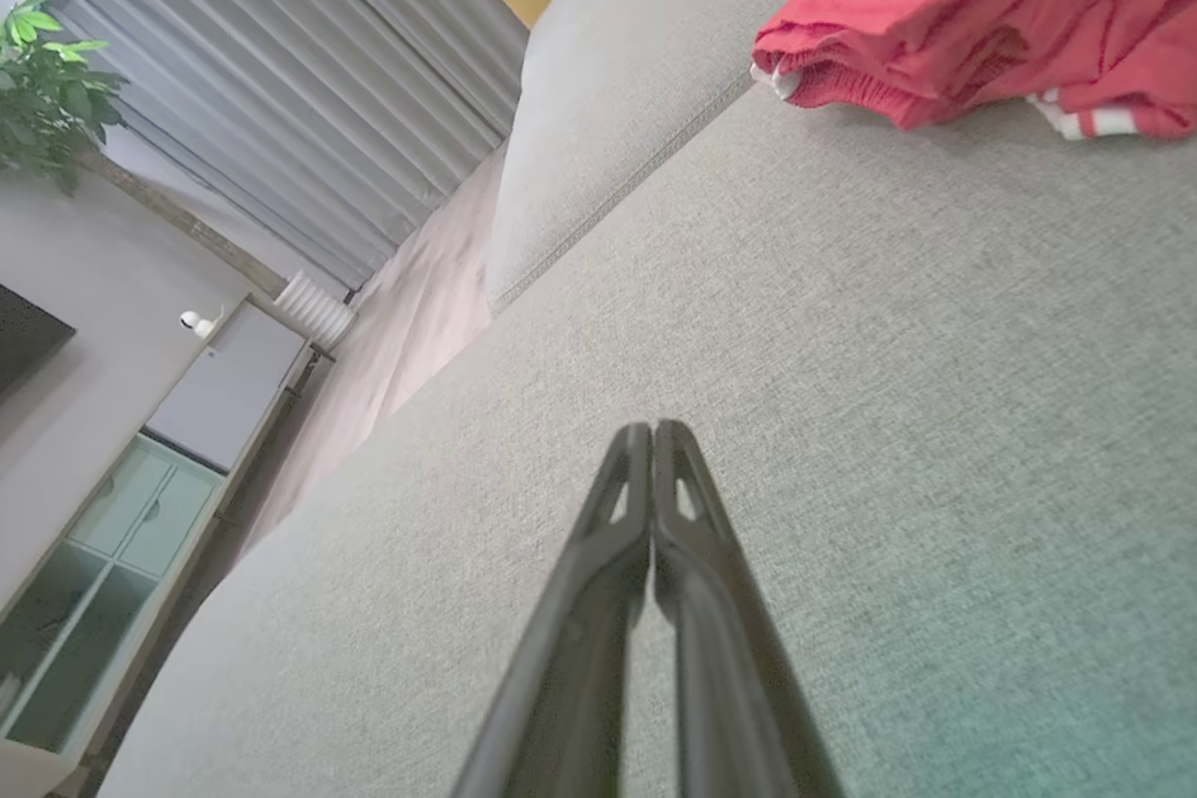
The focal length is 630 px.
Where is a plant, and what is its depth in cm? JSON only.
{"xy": [13, 100], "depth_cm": 244.2}
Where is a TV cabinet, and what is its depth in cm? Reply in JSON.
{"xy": [99, 543], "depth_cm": 182.7}
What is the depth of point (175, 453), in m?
2.169
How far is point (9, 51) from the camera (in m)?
2.405
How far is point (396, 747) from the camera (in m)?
0.230
